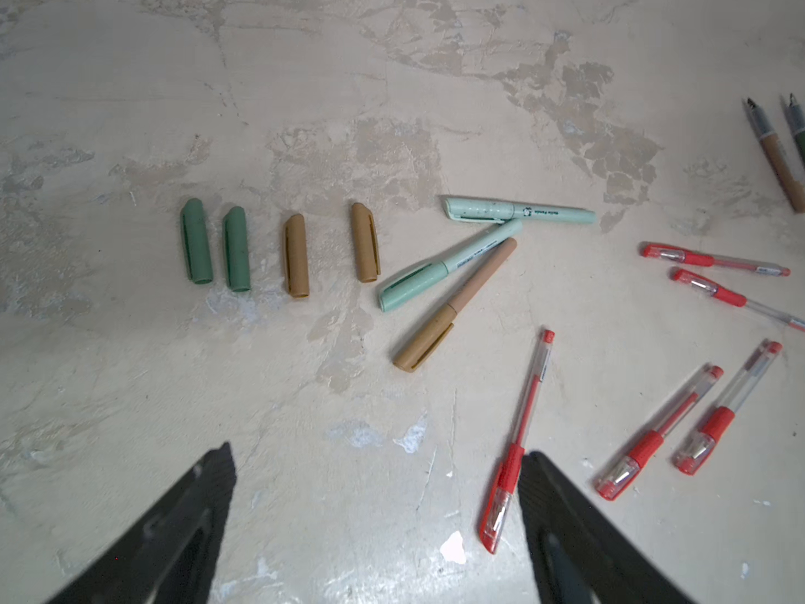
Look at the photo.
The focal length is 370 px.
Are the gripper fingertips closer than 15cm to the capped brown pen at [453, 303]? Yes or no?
no
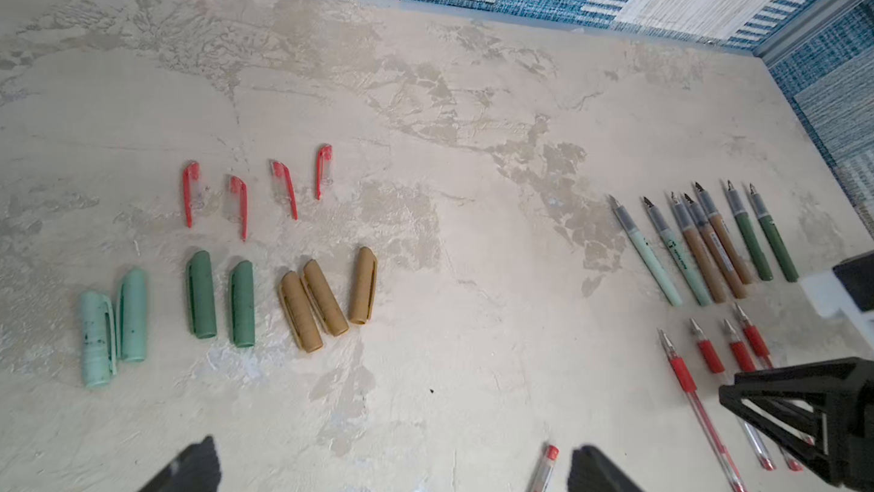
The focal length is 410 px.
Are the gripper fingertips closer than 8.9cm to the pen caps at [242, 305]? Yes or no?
no
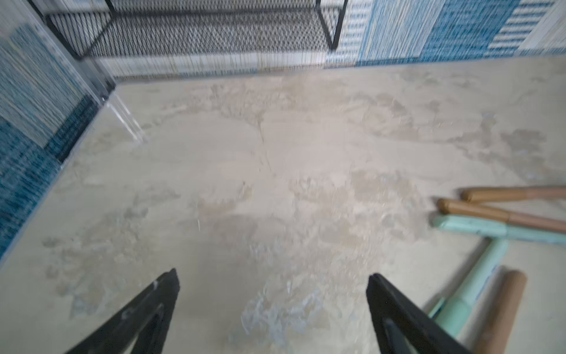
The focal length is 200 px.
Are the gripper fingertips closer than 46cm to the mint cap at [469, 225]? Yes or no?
yes
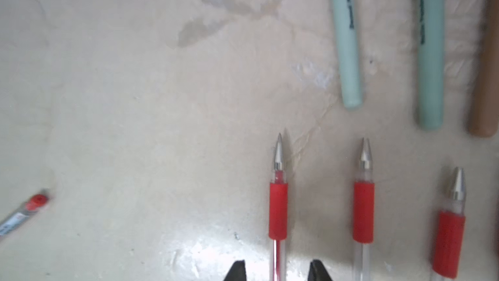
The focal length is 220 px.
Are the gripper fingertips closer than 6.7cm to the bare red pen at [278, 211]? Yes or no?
yes
